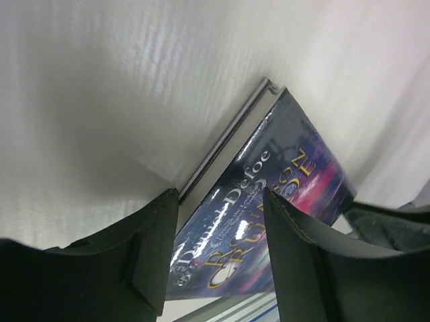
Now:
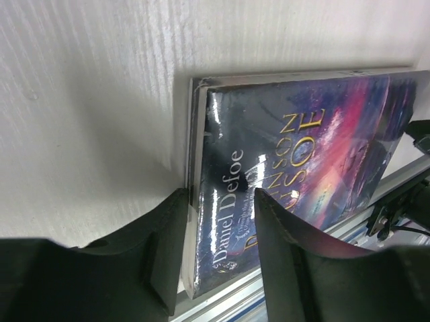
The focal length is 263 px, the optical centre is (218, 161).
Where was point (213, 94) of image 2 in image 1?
moved
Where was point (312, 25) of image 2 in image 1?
[341, 136]
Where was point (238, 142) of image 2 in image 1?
moved
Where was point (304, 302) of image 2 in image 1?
on the gripper
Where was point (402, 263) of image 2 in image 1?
on the gripper
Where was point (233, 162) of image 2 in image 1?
moved
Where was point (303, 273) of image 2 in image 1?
on the gripper
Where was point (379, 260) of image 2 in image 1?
on the gripper
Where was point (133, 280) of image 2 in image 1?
on the gripper
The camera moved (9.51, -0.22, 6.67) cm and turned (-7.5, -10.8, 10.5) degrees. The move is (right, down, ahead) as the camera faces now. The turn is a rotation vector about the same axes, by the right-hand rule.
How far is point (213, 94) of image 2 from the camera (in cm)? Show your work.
Same point in image 1: it moved, so can't triangulate
Depth ≈ 10.9 cm
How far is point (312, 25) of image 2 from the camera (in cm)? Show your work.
Same point in image 1: (341, 136)
Lens distortion: small
With the camera's turn undone = (341, 136) rotated by (7.5, 10.8, -10.5) degrees = (401, 65)
Shift in x = 401 - 312 = 89 px
Pixels from centre = 401 - 218 = 183 px
Depth = (focal length · move right - pixels from centre · move ahead) / shift = (263 · 9.51 - 183 · 6.67) / 89 = (2501.13 - 1220.61) / 89 = 1280.52 / 89 = 14.4 cm
